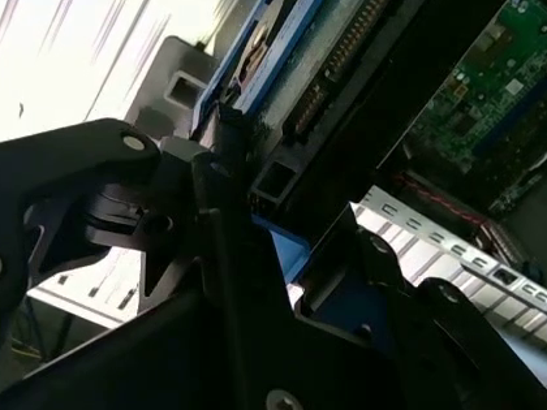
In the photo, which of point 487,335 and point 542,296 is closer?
point 487,335

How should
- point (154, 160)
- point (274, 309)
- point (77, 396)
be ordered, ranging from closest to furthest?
point (77, 396), point (274, 309), point (154, 160)

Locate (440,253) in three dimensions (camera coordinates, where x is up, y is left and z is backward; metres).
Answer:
(-0.056, -0.195, -0.620)

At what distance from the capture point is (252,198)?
13.0 cm

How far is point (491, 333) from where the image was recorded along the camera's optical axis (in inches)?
4.77

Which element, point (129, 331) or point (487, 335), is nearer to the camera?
point (129, 331)

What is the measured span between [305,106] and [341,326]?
52 mm

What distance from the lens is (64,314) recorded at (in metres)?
1.589

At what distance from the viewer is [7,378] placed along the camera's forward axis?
0.066m

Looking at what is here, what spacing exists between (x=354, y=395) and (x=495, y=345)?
50 mm

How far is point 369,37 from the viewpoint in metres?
0.117

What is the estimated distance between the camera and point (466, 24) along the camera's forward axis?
0.111 metres

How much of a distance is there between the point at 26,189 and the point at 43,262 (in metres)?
0.020

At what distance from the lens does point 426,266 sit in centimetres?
62.8

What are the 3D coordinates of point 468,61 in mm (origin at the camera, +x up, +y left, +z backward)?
(129, -174, -470)

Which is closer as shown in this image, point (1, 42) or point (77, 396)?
point (77, 396)

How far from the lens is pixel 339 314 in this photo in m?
0.119

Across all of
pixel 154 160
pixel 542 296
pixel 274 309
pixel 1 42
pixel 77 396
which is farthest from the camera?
pixel 1 42

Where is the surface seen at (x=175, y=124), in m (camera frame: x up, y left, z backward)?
(0.079, 0.096, -0.496)

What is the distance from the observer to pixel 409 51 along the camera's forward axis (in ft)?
0.373

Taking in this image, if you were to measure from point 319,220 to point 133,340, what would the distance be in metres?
0.070

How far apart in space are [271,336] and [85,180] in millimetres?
46

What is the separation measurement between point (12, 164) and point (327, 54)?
0.242ft
